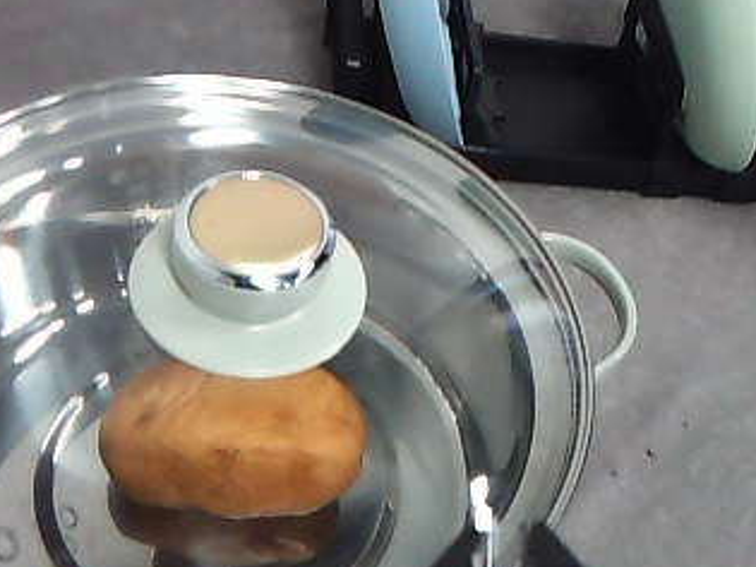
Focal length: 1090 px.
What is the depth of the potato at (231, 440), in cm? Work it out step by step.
Real span ≈ 9.2 cm
Endpoints: (102, 434), (363, 447)
Span in pixels = √((363 − 102)² + (447 − 434)²) = 261 px
Distance from the camera = focal length × real span ÷ span in pixels = 1090 × 9.2 ÷ 261 = 38.4 cm
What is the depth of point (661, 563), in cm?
50.5
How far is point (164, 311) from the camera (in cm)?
32.1
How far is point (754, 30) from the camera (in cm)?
54.5
